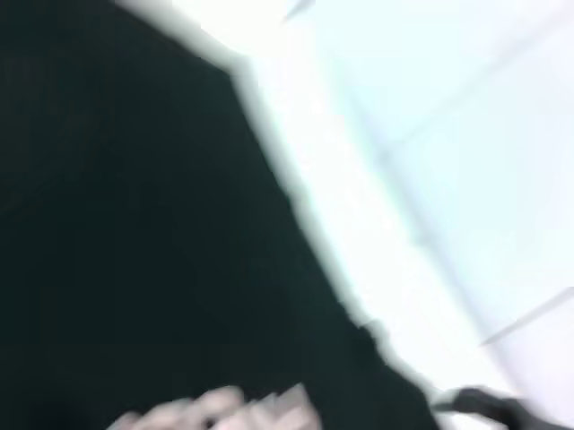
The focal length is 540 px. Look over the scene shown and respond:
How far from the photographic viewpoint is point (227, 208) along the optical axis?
0.51 m

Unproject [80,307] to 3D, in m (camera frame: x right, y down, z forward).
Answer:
(-0.112, 0.050, 0.308)

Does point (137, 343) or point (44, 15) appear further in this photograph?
point (44, 15)

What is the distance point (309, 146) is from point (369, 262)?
0.20 metres

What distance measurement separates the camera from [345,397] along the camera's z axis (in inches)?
17.76

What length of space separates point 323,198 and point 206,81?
21.3 centimetres

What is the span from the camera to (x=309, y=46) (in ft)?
3.41

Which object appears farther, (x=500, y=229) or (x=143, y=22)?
(x=500, y=229)

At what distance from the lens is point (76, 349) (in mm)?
289

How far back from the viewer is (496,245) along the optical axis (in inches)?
33.26

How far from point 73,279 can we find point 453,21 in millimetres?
790

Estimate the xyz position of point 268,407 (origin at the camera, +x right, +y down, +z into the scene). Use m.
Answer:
(-0.008, 0.128, 0.372)

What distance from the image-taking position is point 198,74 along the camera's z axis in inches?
25.32

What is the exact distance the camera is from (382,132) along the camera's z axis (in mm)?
957

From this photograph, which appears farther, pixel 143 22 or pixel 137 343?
pixel 143 22

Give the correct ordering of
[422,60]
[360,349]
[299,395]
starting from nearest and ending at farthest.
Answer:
[299,395] < [360,349] < [422,60]

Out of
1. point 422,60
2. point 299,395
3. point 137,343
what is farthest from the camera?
point 422,60

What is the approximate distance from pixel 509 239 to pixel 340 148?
0.31 metres

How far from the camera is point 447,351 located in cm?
73.9

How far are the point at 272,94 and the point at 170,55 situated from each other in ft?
0.77

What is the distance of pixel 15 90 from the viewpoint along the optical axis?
0.38 m

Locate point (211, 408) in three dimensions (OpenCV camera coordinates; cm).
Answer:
(-4.2, 11.5, 33.0)

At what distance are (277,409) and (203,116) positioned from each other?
32.8cm
